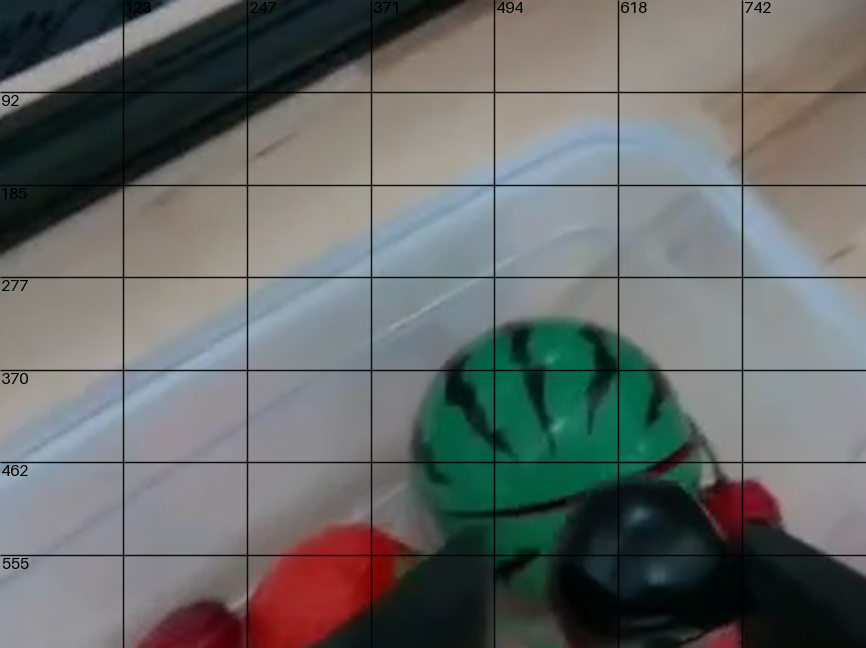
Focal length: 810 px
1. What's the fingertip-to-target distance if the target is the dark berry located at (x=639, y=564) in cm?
1.3
